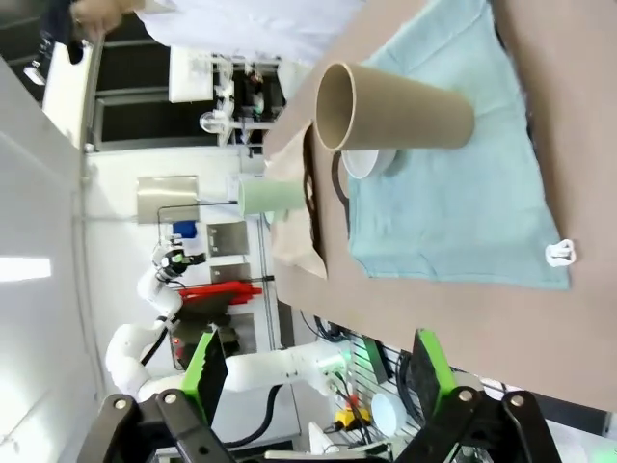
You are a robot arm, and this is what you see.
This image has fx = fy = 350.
In terms of distance to the camera, between pixel column 502, row 118 and pixel column 153, row 47 the larger belongs to pixel column 153, row 47.
The segment joining the brown cup at column 394, row 106 and pixel column 166, row 108 has a length of 4.72 metres.
Pixel column 153, row 47 and pixel column 217, row 217 are 2.63 metres apart.
In this image, the depth of the brown cup at column 394, row 106 is roughly 0.30 metres.
In camera coordinates, pixel column 99, row 247 has a depth of 3.94 metres.
Looking at pixel column 476, row 120 and pixel column 166, row 108, what sits nearer the lens is pixel column 476, row 120.
The z-distance from the camera to pixel column 217, row 217 is 4.42 metres.
